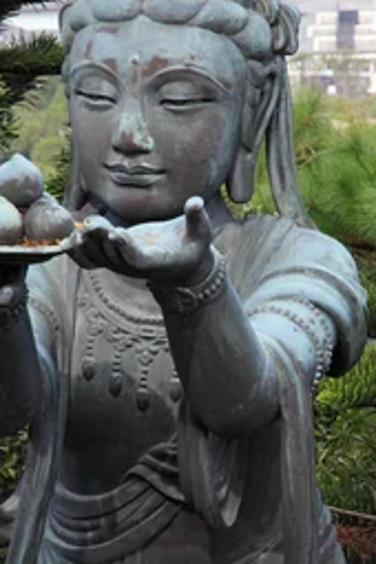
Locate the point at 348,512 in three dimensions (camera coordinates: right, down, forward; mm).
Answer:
(514, 736, 6569)

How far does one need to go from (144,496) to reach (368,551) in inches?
123

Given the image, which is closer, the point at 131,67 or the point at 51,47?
the point at 131,67

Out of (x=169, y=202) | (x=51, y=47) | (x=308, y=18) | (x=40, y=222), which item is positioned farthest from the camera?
(x=308, y=18)

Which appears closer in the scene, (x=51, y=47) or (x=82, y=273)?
(x=82, y=273)

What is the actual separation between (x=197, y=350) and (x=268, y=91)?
0.79 m

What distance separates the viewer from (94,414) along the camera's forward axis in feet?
12.2

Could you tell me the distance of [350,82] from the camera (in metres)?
41.8

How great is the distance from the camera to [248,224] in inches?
153

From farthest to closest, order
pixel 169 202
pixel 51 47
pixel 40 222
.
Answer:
1. pixel 51 47
2. pixel 169 202
3. pixel 40 222

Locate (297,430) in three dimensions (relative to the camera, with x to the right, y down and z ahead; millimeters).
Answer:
(186, 252, 3488)

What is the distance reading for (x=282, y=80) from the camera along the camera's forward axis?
3.90 metres

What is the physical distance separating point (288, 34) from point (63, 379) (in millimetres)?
778

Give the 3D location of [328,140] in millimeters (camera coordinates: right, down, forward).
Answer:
(619, -623, 9102)

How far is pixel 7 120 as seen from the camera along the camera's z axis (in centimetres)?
692

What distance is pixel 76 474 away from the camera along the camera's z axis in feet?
12.5

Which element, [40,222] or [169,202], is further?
[169,202]

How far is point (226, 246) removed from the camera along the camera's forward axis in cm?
386

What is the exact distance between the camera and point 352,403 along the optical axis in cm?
676

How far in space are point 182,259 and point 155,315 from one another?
624 mm

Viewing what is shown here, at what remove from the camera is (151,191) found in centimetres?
365

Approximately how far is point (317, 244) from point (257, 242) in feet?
0.37
